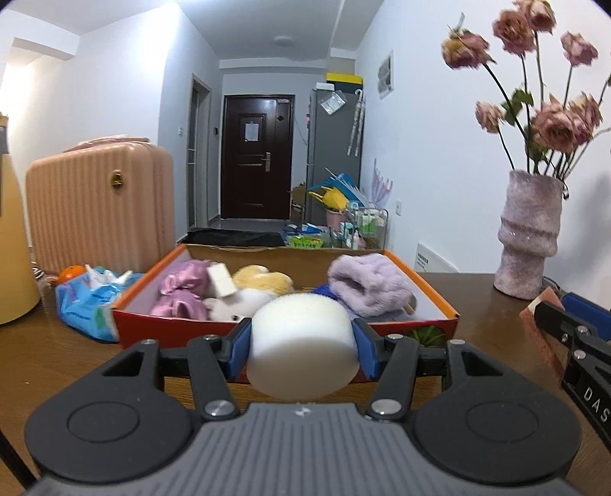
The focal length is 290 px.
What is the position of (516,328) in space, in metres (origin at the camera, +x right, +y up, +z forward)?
(0.324, -0.113, 0.338)

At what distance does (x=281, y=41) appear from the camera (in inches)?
120.12

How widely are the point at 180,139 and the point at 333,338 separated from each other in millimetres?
3338

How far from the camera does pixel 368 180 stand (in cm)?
252.8

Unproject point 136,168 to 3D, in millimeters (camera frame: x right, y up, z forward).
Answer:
(-249, 127, 359)

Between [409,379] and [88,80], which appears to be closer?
[409,379]

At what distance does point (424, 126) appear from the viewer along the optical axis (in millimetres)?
1332

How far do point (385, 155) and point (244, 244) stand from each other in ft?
4.543

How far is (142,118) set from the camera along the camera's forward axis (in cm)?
217.1

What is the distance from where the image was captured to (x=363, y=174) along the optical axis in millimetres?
2753

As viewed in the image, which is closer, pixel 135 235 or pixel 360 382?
pixel 360 382

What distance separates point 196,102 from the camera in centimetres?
330.6

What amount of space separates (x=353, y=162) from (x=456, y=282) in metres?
2.565

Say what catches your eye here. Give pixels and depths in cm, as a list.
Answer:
- yellow plush [264,280]: 34.5 cm
- pink suitcase [99,202]: 36.1 cm
- white round sponge [302,343]: 11.3 cm
- white plush [229,307]: 29.9 cm
- pink vase [529,244]: 39.7 cm
- orange cardboard box [160,328]: 21.7 cm

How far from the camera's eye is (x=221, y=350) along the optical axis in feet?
0.317

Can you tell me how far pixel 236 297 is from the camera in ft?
1.024

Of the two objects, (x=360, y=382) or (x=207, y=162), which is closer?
(x=360, y=382)

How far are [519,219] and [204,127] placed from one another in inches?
157.20
